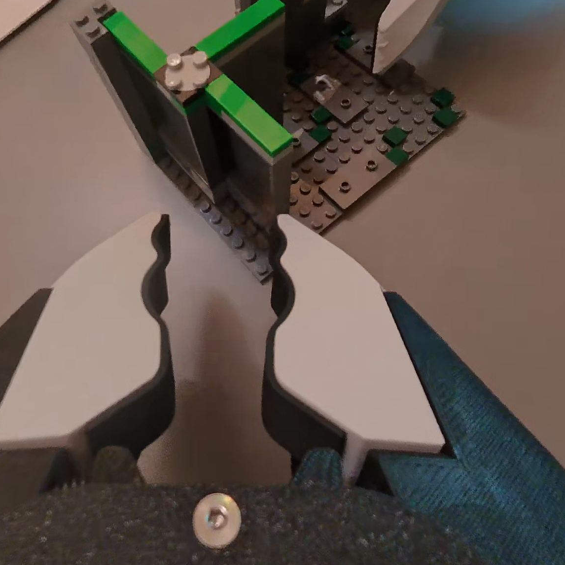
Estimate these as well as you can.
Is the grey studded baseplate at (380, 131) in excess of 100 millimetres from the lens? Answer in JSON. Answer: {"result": true}
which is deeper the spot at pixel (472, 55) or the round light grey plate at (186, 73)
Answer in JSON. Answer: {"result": "spot at pixel (472, 55)"}
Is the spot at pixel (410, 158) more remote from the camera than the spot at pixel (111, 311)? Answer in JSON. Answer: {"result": true}
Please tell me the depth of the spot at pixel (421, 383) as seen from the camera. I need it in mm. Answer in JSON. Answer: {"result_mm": 78}
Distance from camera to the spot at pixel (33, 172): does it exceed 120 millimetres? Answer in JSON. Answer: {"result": true}
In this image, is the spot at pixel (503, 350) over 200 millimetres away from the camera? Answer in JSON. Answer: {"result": false}
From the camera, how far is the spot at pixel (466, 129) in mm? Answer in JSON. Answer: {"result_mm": 199}
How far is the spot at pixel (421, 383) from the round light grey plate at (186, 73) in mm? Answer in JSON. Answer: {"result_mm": 107}
